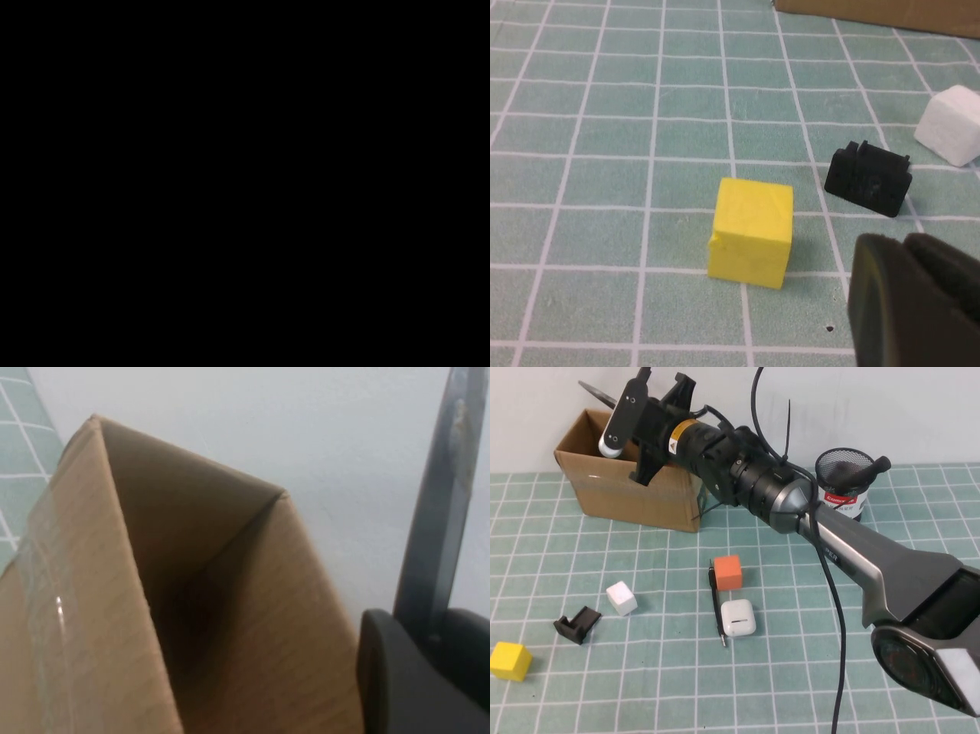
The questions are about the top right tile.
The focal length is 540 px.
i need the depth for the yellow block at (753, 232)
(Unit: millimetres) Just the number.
237
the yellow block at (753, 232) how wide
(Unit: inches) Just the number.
1.4
